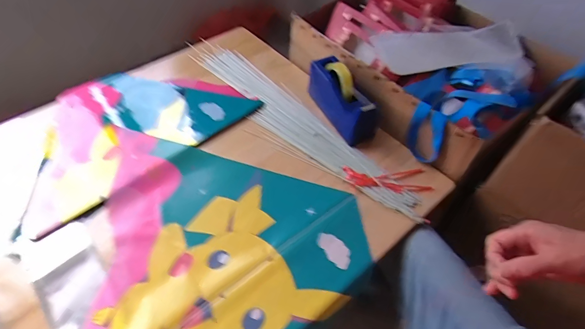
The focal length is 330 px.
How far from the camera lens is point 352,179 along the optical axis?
667mm

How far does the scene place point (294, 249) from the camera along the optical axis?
586 mm

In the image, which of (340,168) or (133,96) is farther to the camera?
(133,96)

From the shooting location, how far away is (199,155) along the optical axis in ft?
2.316

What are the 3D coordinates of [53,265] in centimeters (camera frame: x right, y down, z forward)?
(-40.4, 17.1, 55.7)

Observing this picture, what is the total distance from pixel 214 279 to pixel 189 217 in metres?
0.136

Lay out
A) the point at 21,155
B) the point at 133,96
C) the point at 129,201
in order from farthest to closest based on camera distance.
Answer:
the point at 133,96 → the point at 21,155 → the point at 129,201

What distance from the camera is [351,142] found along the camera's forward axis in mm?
736

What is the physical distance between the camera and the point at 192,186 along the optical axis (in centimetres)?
66.6

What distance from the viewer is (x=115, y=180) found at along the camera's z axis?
66.5 centimetres

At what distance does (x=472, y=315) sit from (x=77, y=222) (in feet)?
2.320

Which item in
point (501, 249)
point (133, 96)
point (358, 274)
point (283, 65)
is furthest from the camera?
point (283, 65)

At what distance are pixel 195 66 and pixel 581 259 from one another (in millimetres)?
906

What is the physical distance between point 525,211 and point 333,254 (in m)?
0.365

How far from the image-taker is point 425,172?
693 millimetres

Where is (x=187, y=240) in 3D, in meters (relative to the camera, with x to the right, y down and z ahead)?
(-0.192, 0.139, 0.600)

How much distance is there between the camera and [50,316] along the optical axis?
50.9 cm

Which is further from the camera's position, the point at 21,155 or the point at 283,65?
the point at 283,65

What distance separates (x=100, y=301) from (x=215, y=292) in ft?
0.605

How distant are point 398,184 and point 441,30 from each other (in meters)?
0.442

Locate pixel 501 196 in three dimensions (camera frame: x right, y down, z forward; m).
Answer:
(0.390, 0.059, 0.614)

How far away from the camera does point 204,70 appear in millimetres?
918

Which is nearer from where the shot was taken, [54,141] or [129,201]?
[129,201]
